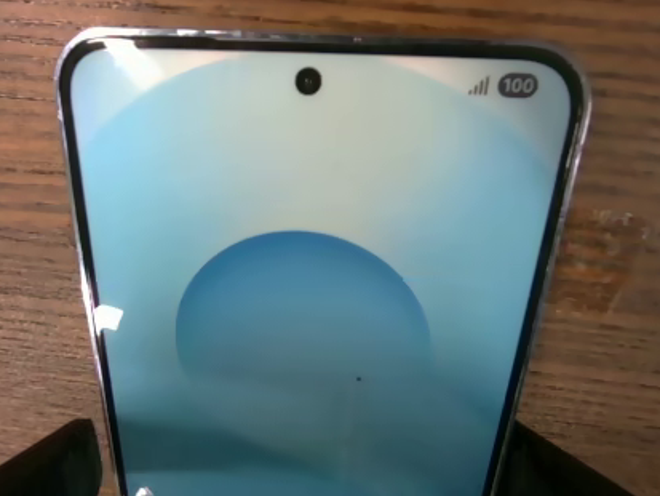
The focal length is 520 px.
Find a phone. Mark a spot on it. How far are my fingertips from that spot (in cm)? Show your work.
Where the fingertips would meet: pixel (294, 447), depth ≈ 9.5 cm
Phone: pixel (322, 176), depth ≈ 7.1 cm
Ahead = object depth - fingertip depth = 7.1 - 9.5 = -2.4 cm
Right of the fingertips ≈ 0.4 cm
Down from the fingertips ≈ -4.6 cm
Distance = sqrt(ahead^2 + right^2 + down^2) = sqrt((-2.4)^2 + 0.4^2 + (-4.6)^2) = 5.2 cm
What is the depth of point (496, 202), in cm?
7.1
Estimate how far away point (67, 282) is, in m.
0.09
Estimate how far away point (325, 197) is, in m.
0.07
